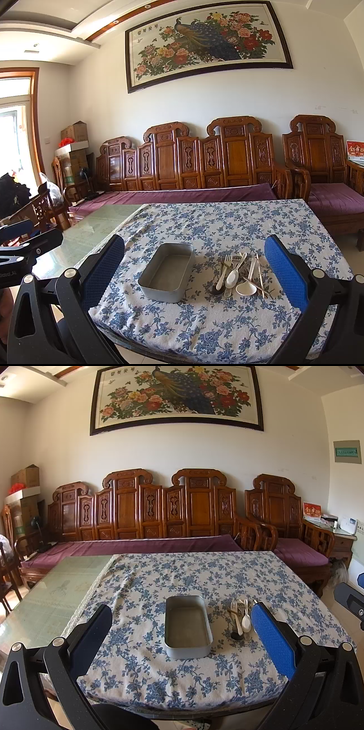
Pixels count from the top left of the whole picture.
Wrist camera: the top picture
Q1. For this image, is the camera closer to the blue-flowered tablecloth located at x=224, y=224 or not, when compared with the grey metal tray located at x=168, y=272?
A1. no

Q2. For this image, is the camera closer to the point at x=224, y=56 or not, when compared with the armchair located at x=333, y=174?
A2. no

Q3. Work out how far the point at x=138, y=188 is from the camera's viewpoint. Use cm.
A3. 191.2 centimeters

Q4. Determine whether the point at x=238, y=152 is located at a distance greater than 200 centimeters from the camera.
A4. no

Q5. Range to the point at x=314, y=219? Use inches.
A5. 23.3 inches

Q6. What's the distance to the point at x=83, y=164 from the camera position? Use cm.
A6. 204.2 centimeters

